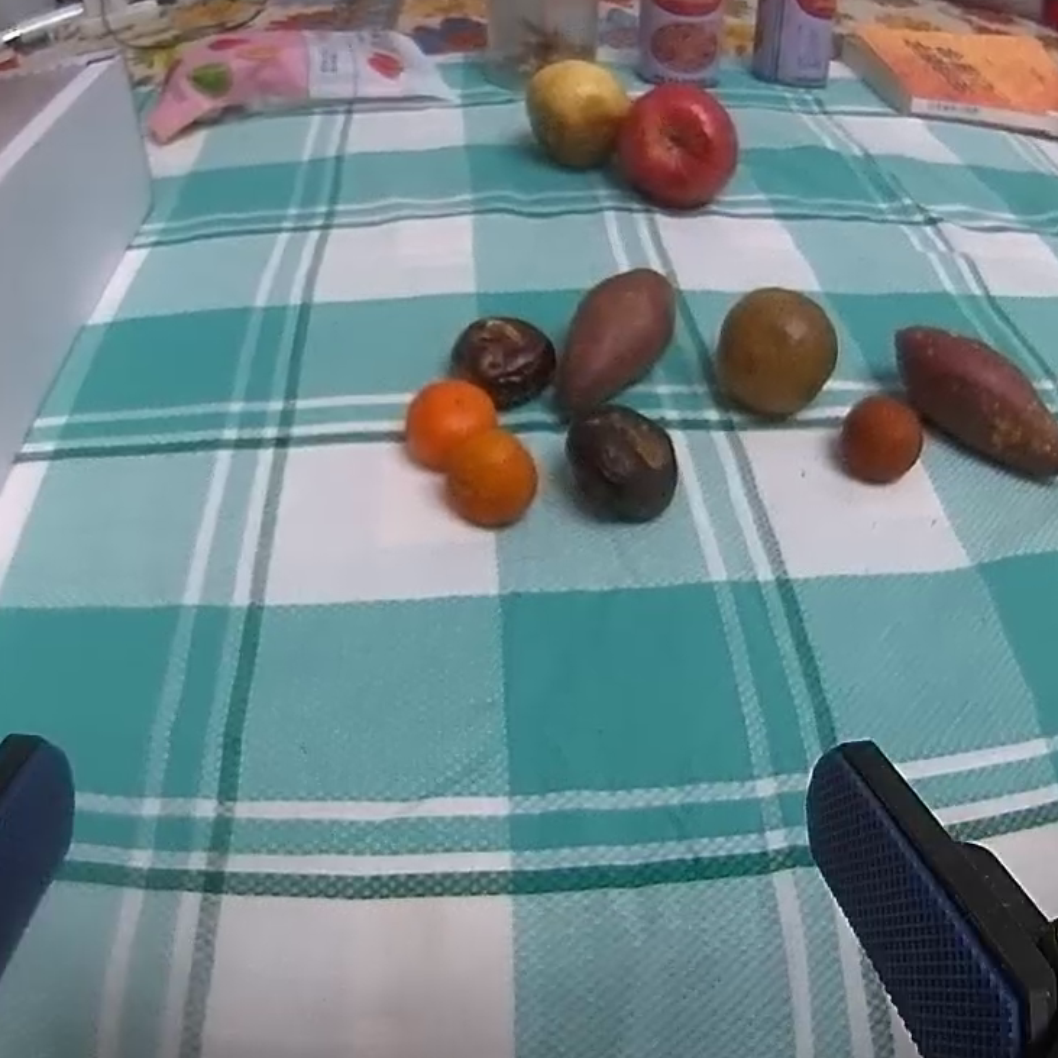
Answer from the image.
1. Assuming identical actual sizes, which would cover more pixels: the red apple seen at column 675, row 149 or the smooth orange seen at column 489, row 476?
the smooth orange
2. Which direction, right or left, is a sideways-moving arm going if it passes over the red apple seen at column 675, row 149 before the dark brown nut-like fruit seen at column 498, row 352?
left
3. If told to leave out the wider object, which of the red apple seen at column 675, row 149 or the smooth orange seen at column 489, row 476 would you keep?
the smooth orange
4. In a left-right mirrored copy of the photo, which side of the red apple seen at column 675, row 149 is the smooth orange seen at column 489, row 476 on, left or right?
right
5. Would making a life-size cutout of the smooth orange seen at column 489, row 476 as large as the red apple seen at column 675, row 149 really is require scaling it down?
no
